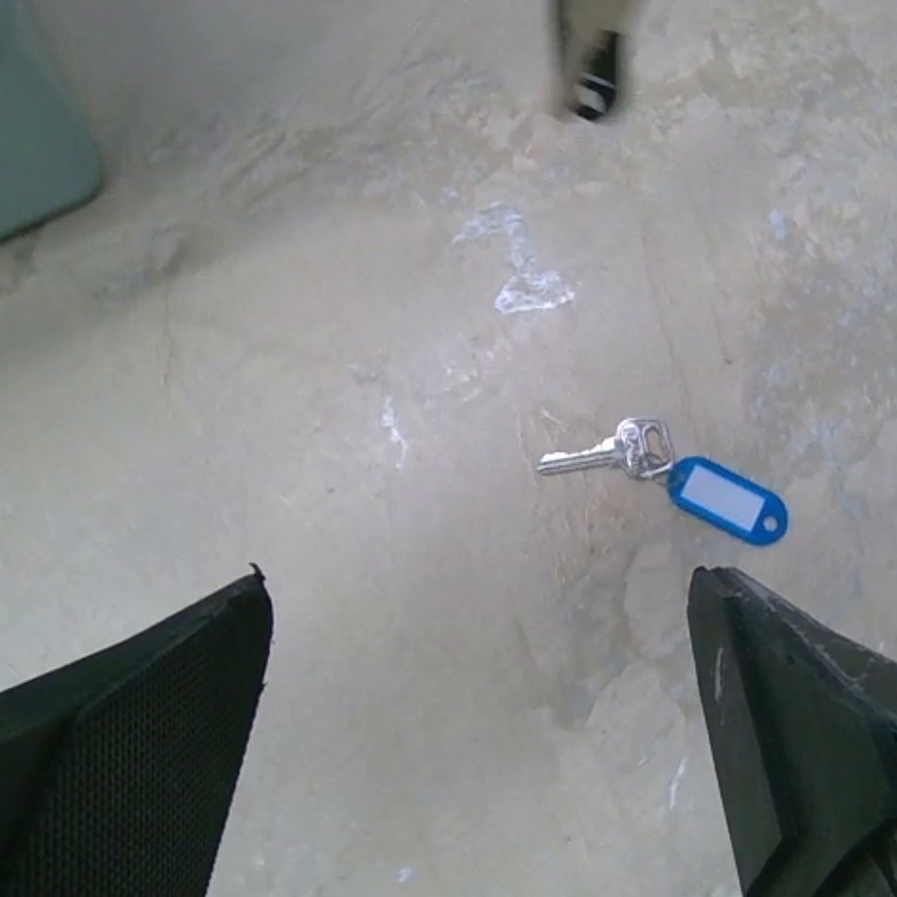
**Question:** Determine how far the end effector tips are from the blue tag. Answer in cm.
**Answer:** Close to 18.5 cm.

